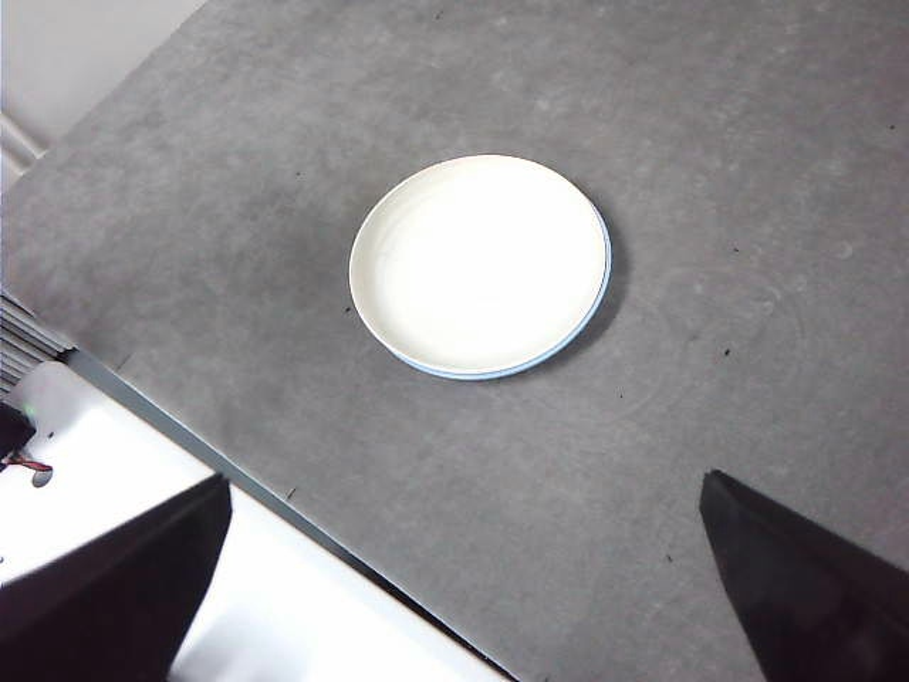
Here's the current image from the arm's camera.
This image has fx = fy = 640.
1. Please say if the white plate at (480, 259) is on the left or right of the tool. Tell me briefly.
To center on the white plate at (480, 259), the arm must translate right.
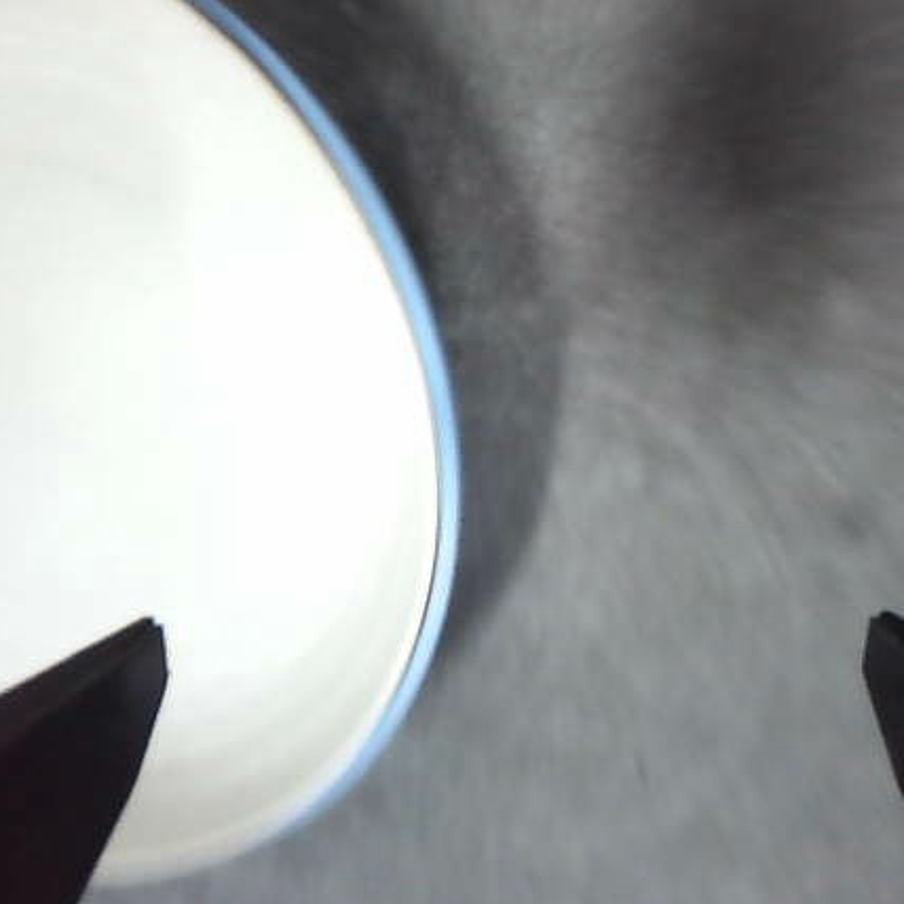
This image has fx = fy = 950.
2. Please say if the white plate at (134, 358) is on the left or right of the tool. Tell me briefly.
To center on the white plate at (134, 358), the arm must translate left.
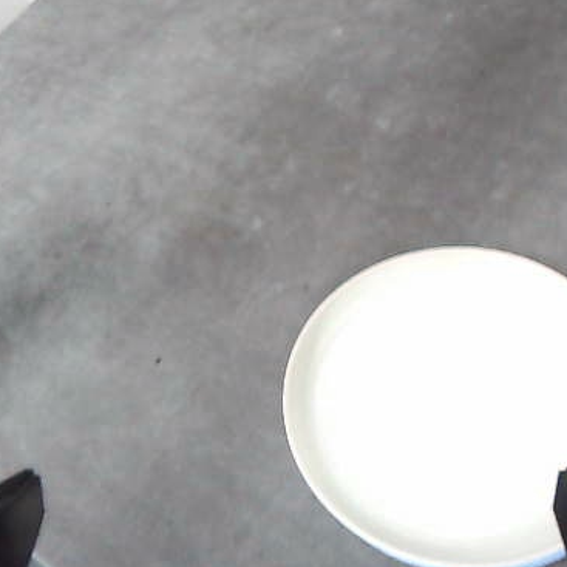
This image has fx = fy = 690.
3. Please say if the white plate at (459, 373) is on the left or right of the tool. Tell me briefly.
To center on the white plate at (459, 373), the arm must translate right.
